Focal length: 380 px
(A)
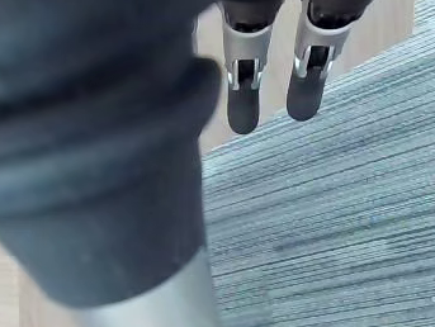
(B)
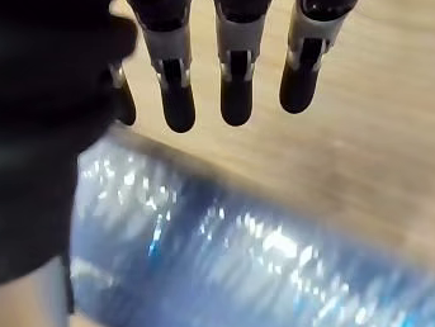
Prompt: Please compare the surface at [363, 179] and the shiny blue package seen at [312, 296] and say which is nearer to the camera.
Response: the shiny blue package seen at [312, 296]

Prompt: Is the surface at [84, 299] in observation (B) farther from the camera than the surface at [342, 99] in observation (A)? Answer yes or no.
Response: no

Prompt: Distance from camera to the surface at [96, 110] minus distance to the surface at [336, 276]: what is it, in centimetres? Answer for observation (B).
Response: -5.1 cm

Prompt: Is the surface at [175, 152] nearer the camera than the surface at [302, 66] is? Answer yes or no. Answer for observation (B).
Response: no

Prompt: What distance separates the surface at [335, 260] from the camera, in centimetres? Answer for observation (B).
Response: 10.6 cm

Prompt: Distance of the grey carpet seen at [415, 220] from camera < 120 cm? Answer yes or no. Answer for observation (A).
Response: yes

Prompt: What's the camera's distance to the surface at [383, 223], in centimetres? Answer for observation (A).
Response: 56.9 cm

